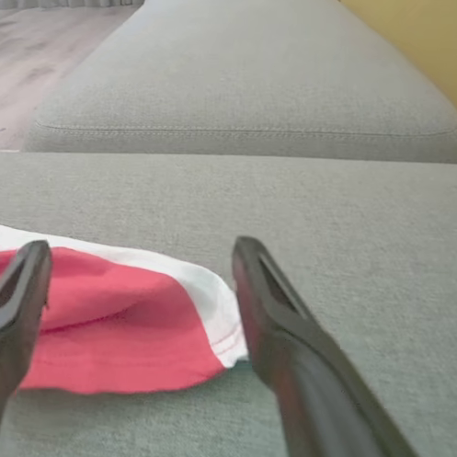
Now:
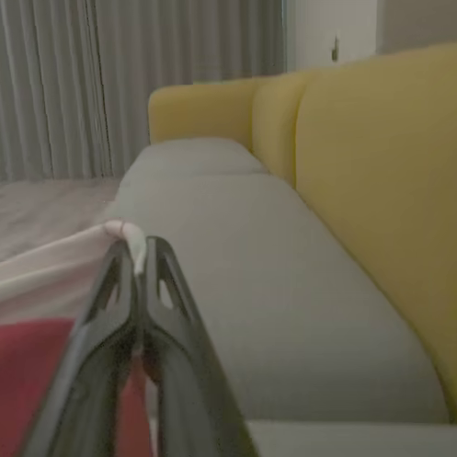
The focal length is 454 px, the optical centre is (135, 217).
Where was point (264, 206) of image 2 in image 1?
[308, 7]
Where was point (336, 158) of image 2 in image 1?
out of view
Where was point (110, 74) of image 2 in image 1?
out of view
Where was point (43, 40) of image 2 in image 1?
out of view
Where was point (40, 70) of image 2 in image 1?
out of view
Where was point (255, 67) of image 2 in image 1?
out of view
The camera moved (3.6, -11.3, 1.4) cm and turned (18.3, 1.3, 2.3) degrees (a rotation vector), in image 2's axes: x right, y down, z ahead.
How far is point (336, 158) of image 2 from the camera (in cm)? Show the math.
In image 1: out of view, so can't triangulate
Depth: about 99.2 cm
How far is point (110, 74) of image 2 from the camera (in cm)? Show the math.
In image 1: out of view, so can't triangulate
Depth: about 357.2 cm
